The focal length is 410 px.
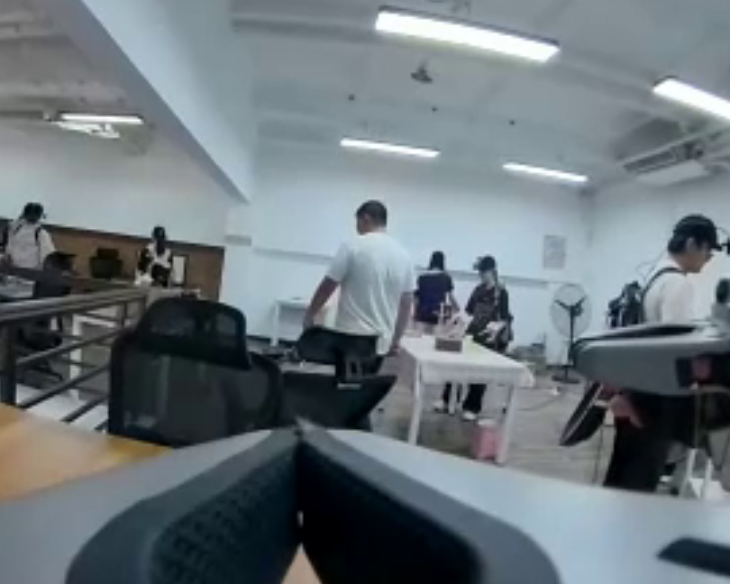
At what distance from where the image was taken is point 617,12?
278.3 centimetres

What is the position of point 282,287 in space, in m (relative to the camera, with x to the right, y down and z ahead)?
(-1.193, -0.050, 5.833)

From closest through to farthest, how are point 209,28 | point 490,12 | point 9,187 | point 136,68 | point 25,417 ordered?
1. point 25,417
2. point 136,68
3. point 209,28
4. point 490,12
5. point 9,187

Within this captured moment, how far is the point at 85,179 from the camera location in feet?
16.04

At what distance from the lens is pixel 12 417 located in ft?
2.75

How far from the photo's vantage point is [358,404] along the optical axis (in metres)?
1.62

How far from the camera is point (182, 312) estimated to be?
1.11 m

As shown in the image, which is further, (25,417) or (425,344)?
(425,344)

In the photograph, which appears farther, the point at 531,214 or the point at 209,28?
the point at 531,214

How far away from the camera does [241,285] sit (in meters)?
5.72

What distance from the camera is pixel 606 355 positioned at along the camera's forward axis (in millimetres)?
259

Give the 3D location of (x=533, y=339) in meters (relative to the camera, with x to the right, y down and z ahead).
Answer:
(2.662, 0.771, 6.370)

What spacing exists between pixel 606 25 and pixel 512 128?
2.49 meters

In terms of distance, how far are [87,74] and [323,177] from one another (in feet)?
11.56

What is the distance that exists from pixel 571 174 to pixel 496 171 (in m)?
1.16

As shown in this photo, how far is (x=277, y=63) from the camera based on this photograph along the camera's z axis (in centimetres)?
393.7

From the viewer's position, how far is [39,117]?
414.0cm

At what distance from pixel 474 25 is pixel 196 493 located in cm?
284.3

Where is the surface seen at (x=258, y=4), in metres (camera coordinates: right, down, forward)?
(-0.885, -2.556, 2.978)

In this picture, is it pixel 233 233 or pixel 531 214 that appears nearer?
pixel 233 233

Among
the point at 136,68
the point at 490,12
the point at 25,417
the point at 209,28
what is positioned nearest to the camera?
the point at 25,417

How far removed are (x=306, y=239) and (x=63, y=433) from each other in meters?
5.09

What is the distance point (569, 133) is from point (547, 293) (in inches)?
96.79
